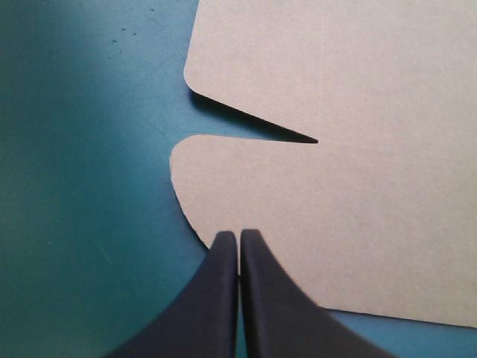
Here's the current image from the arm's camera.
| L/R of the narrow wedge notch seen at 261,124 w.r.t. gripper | right |
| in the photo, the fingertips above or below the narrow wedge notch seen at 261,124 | below |
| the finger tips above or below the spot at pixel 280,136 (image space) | below |
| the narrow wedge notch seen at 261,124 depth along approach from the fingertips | 5.8 inches |
